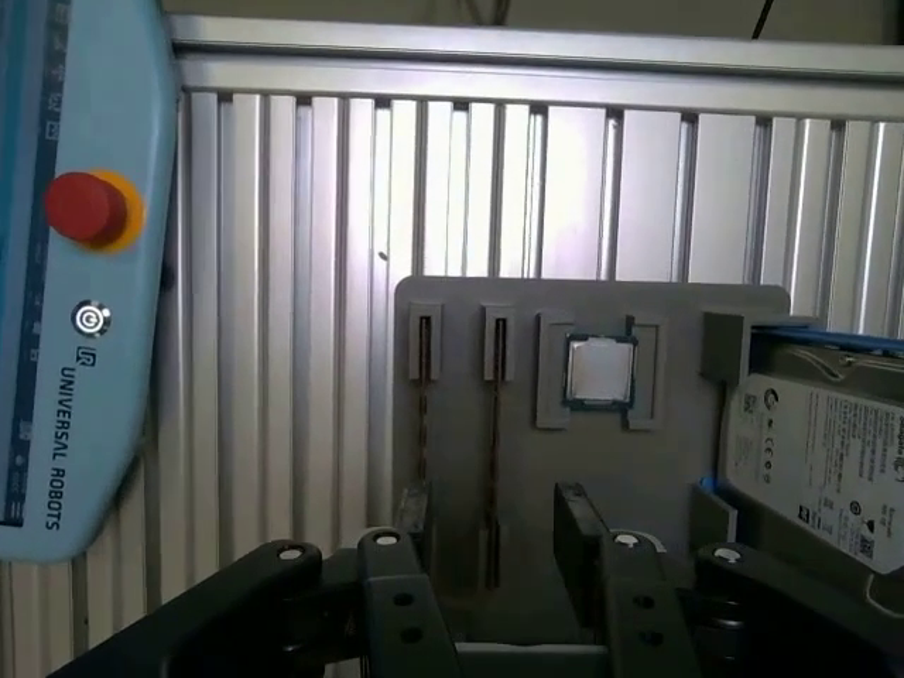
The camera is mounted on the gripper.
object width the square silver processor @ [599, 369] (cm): 3.3
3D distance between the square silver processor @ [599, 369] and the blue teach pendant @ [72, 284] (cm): 25.1
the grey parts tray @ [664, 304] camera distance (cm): 28.7
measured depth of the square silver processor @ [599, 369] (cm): 27.8
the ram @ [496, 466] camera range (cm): 28.9
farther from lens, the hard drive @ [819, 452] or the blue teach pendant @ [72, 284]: blue teach pendant
